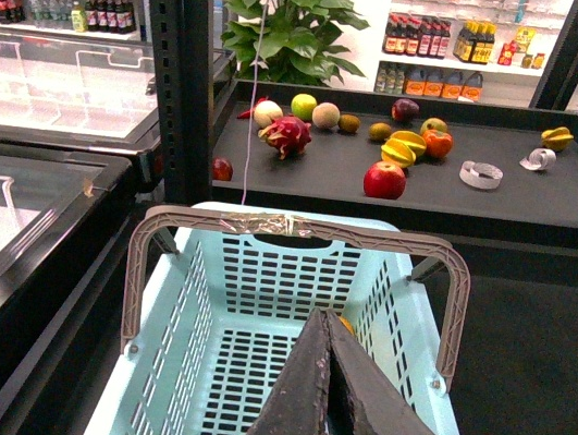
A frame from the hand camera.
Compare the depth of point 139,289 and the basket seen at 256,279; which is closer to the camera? point 139,289
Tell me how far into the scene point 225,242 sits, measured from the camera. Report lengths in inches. about 24.1 inches
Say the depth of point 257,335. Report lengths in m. about 0.658 meters
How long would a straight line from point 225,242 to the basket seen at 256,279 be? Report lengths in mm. about 77 millimeters
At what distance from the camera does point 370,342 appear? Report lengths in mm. about 569 millimeters
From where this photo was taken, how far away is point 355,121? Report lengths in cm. about 138.2 centimeters
